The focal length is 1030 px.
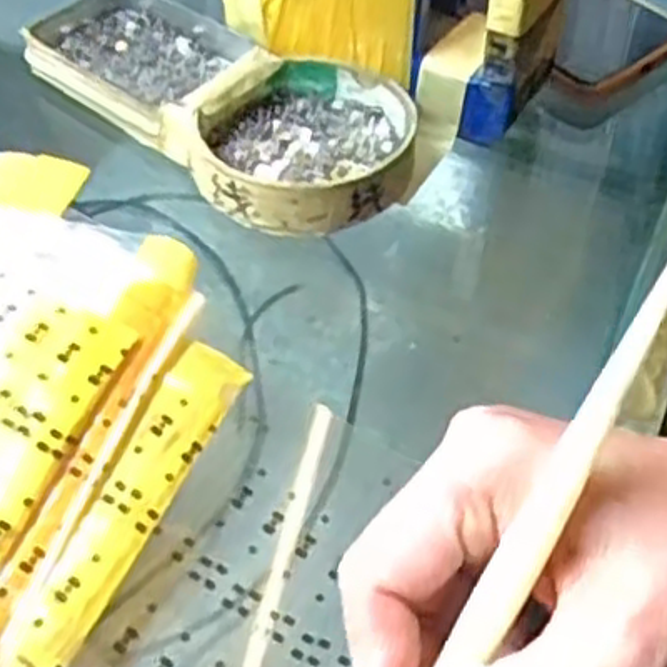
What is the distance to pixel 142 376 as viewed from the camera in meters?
0.295

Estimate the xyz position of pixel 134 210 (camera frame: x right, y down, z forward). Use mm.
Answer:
(-117, -72, 615)

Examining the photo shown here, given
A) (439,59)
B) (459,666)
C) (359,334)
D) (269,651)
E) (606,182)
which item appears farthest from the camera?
(606,182)

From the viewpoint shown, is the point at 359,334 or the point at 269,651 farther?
the point at 359,334

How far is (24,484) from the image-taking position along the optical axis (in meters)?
0.266

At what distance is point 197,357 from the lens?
0.309 m

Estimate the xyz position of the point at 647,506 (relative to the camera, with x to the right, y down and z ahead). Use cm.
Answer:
(6.9, 3.8, 22.6)

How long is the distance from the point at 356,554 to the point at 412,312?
0.334 m

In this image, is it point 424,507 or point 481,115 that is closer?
point 424,507

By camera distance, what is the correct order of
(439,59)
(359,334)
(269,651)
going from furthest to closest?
(359,334)
(439,59)
(269,651)

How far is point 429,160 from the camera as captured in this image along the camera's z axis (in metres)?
0.399

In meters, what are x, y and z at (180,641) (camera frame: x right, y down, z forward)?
(-0.037, 0.075, 0.262)

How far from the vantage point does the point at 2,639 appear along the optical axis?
246 millimetres

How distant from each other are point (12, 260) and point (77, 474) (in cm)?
7.5

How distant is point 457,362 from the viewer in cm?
57.2

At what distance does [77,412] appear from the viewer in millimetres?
281

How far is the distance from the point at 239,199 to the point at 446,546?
0.176 metres

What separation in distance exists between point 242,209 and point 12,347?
4.31 inches

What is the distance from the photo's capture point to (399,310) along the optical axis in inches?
22.28

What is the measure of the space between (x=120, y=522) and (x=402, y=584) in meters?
0.080

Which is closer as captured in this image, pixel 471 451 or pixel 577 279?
pixel 471 451

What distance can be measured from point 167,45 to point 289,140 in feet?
0.290

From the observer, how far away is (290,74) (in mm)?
414
